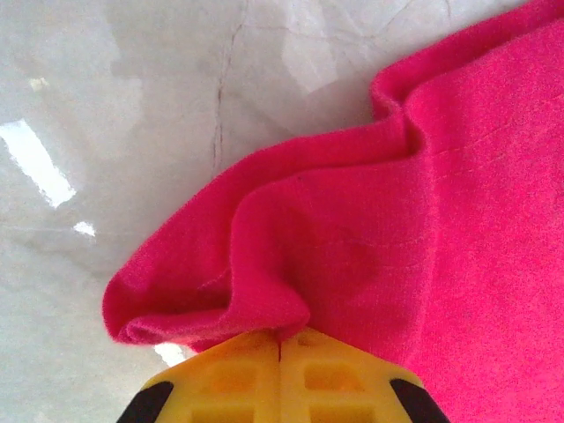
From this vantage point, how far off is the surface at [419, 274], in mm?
83 millimetres

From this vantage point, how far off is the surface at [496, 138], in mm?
79 millimetres

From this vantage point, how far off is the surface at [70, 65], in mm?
60 millimetres

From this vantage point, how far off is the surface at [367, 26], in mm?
67 millimetres

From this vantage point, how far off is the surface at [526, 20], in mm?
72 millimetres

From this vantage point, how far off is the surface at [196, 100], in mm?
66 millimetres

